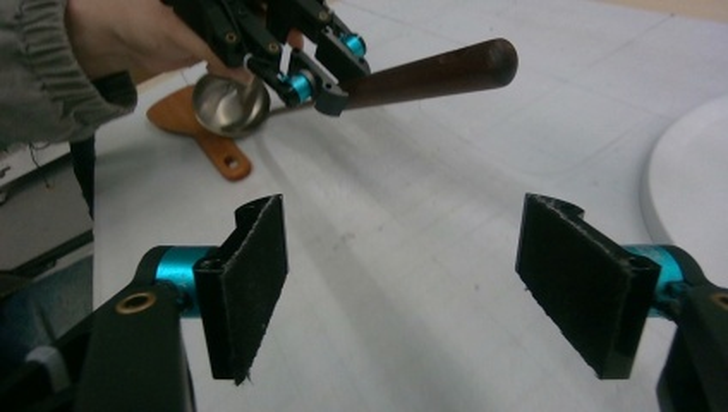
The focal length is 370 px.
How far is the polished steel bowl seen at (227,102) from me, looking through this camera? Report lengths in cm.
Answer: 34.7
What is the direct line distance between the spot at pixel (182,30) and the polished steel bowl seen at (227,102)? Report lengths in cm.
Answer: 11.9
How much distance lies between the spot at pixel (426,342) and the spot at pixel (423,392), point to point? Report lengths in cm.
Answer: 2.2
